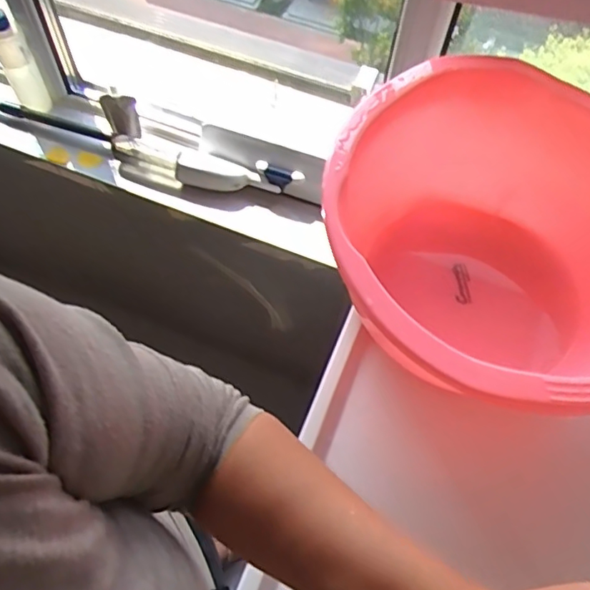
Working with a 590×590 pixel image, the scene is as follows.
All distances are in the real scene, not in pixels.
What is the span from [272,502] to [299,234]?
0.822m

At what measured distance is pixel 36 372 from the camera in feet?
0.699

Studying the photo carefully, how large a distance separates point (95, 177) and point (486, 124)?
2.661ft

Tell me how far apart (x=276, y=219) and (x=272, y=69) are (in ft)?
1.656

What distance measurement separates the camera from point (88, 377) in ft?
0.802

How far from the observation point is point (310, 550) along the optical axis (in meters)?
0.306

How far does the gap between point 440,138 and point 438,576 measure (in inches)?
18.02

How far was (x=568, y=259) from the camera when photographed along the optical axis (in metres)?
0.661

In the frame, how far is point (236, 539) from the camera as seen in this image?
33.5 cm

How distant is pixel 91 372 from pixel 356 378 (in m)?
0.389

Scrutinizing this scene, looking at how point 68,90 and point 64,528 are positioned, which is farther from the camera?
point 68,90

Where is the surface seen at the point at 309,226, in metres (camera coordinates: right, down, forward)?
(0.028, -0.137, 1.094)

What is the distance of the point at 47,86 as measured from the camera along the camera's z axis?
116.4 cm

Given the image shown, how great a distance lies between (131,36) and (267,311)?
0.793 meters

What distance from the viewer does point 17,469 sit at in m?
0.198

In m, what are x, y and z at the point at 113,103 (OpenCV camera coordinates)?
(-0.359, -0.379, 1.085)

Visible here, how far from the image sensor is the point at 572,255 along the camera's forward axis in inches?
25.95

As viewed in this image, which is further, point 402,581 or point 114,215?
point 114,215

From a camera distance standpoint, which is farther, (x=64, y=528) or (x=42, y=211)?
(x=42, y=211)

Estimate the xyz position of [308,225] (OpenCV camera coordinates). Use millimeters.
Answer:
(27, -138, 1093)

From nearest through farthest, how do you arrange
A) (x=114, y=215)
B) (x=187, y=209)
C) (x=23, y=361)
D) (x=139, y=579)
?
1. (x=23, y=361)
2. (x=139, y=579)
3. (x=187, y=209)
4. (x=114, y=215)

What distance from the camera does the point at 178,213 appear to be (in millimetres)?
1094

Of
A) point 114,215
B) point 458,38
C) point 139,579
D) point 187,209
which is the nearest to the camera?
point 139,579
